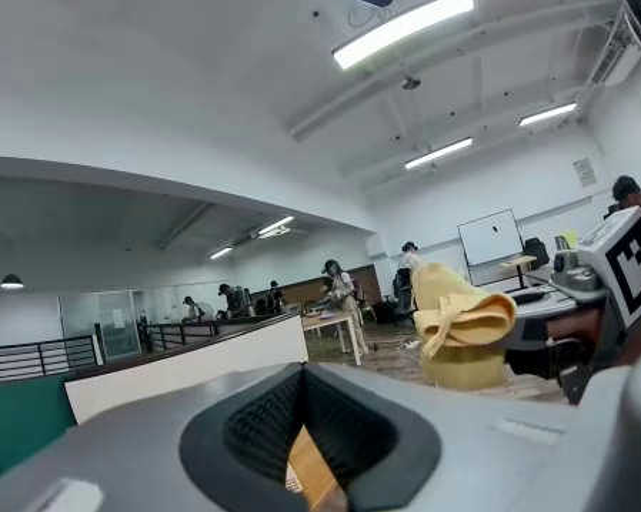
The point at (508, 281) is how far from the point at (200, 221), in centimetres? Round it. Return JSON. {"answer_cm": 642}
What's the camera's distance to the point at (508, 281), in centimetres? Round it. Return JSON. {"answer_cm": 341}
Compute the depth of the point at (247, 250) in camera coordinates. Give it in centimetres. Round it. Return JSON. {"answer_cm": 566}
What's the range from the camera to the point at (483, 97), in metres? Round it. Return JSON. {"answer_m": 2.66}
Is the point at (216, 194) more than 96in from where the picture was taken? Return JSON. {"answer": false}
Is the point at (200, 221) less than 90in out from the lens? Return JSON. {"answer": false}
